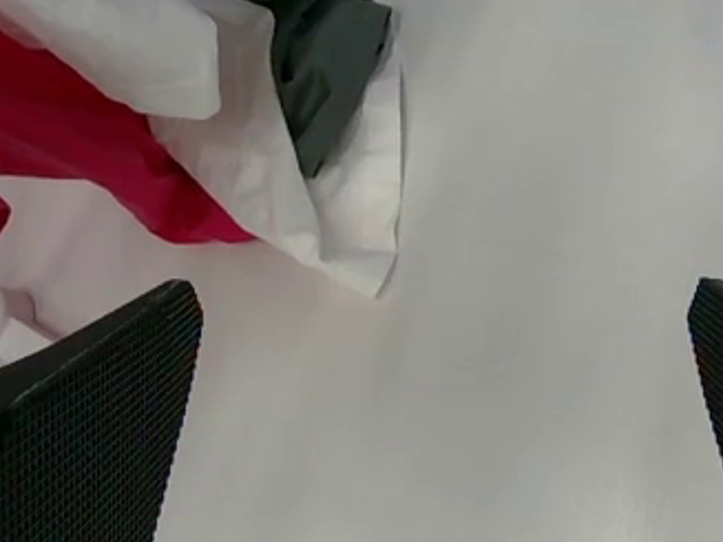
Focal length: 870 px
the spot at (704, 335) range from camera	14.2 cm
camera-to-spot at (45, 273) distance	70.2 cm
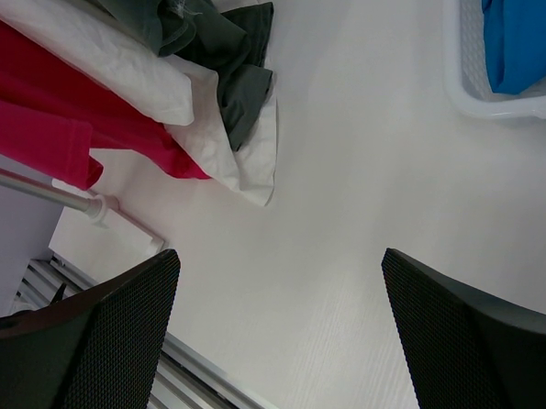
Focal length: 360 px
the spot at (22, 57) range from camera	36.9 cm
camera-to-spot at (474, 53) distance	31.2 cm
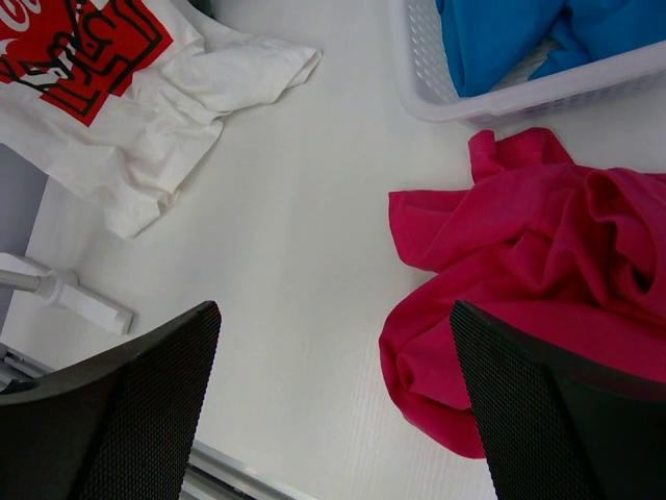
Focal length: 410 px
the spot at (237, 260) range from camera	47.1 cm
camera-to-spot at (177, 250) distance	52.1 cm
